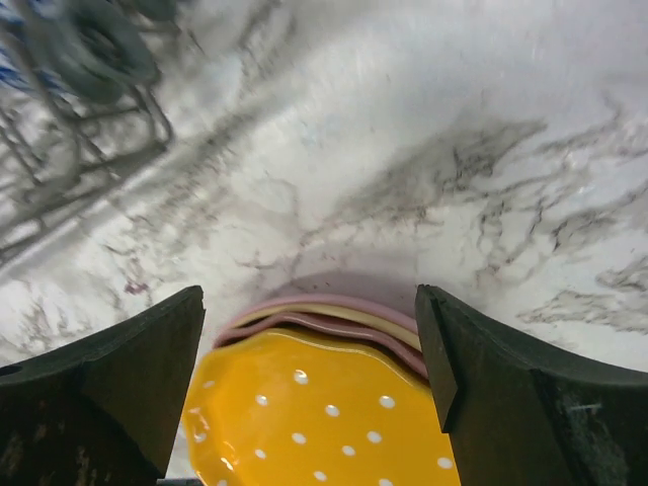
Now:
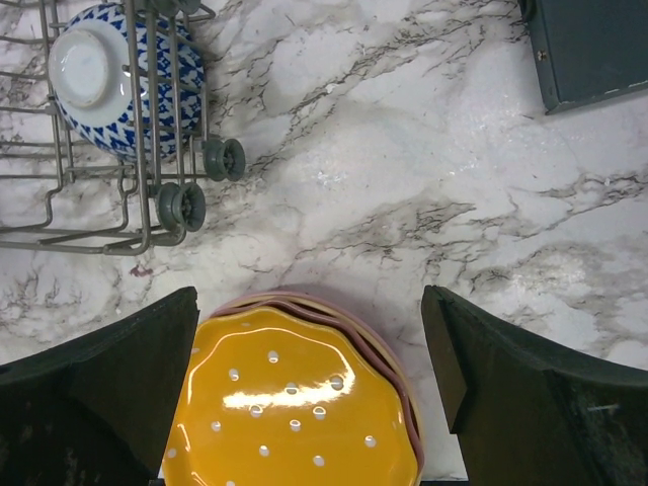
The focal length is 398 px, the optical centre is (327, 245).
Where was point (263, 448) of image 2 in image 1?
[318, 473]
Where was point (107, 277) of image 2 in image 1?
[105, 299]
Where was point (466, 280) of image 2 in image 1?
[544, 235]
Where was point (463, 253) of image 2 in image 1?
[534, 198]
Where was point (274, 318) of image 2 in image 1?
[289, 341]
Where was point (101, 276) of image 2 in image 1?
[99, 299]
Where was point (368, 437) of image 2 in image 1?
[441, 459]
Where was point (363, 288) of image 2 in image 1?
[399, 267]
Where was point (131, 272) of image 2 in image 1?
[126, 291]
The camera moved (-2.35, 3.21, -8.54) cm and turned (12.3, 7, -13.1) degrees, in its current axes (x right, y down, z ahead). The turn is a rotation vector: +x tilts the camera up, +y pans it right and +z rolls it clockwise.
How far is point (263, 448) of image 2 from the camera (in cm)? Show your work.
In image 1: (318, 473)
Lens distortion: small
Without the rotation = (318, 473) rotated by (-12.3, -7, 13.1) degrees = (191, 594)
Shift in y = 594 - 448 = 146 px
Pixels from centre = 594 - 245 = 349 px
Depth = (focal length · move down - pixels from centre · move ahead) / shift = (398 · 3.21 - 349 · (-8.54)) / 146 = (1277.58 - (-2980.46)) / 146 = 4258.04 / 146 = 29.2 cm
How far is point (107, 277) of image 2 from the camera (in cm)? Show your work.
In image 1: (105, 299)
Lens distortion: small
Without the rotation = (105, 299) rotated by (-12.3, -7, 13.1) degrees = (7, 332)
Shift in x = 7 - 107 = -100 px
Pixels from centre = 7 - 327 = -320 px
Depth = (focal length · move right - pixels from centre · move ahead) / shift = (398 · (-2.35) - (-320) · (-8.54)) / (-100) = (-935.3 - 2732.8) / (-100) = -3668.1 / (-100) = 36.7 cm
